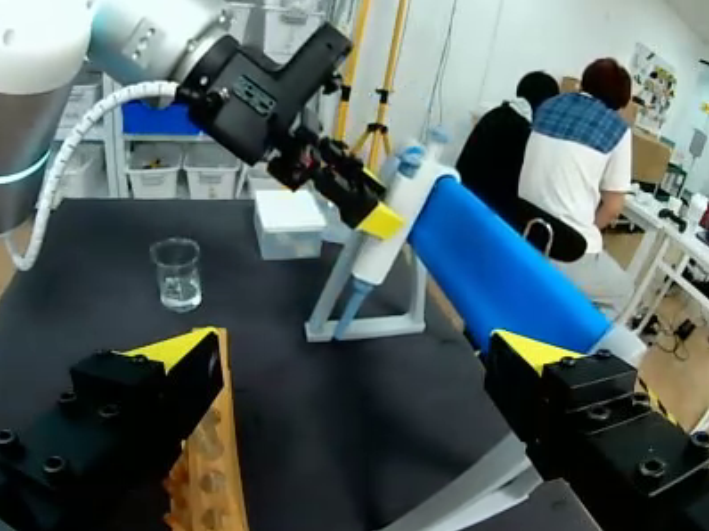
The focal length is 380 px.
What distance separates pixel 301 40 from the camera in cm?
154.9

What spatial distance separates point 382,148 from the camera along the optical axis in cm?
257.2

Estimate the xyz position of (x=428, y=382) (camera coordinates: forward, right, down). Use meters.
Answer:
(0.456, 0.092, 0.150)

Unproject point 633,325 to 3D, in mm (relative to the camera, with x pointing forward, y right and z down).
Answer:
(1804, 1666, 438)

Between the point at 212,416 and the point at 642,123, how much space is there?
4.72 m

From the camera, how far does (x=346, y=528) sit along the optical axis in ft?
0.95

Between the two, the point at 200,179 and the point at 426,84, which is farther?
the point at 426,84

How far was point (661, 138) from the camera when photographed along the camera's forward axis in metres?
3.34

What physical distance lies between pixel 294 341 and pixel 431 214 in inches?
10.51

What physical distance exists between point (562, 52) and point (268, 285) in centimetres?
325.3

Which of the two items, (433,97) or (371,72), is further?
(433,97)

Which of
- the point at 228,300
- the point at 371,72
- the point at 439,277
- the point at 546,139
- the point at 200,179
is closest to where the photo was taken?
the point at 439,277

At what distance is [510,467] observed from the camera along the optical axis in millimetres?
181

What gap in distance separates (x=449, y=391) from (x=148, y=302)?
42.0 cm

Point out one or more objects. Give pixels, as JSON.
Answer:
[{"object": "beaker", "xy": [173, 273]}, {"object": "pipette", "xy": [383, 243]}]

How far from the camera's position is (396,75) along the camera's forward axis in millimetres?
2281

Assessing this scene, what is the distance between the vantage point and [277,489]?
12.37 inches

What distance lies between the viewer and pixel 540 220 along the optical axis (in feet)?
3.55
